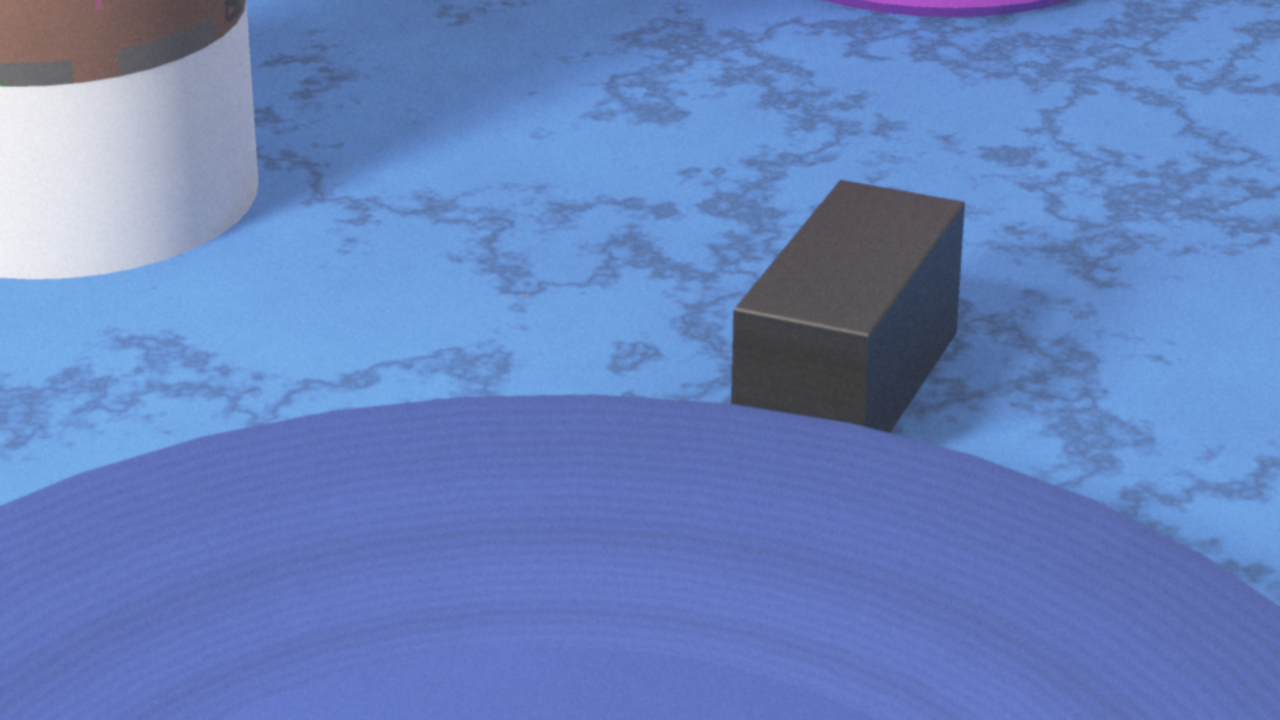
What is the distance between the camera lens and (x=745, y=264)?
558 millimetres

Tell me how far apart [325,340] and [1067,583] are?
6.29 inches

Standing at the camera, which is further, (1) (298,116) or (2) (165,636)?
(1) (298,116)

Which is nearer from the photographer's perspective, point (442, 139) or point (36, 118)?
point (36, 118)

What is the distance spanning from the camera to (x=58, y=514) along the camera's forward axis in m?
0.446

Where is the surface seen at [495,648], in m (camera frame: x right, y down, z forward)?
(-0.022, 0.044, 0.438)

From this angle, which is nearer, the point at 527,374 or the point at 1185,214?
the point at 527,374

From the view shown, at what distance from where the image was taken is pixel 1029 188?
1.929 ft

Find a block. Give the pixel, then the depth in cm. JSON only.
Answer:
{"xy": [852, 308], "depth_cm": 48.4}

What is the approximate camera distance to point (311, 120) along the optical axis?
2.020ft

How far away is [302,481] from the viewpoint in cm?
45.9

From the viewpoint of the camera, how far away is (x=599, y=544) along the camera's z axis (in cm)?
45.2

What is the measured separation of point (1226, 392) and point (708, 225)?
113 mm

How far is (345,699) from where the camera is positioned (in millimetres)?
426

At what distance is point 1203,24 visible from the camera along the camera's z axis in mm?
664

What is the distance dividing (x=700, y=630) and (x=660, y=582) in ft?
0.038

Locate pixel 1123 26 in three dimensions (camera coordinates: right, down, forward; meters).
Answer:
(0.111, -0.077, 0.663)
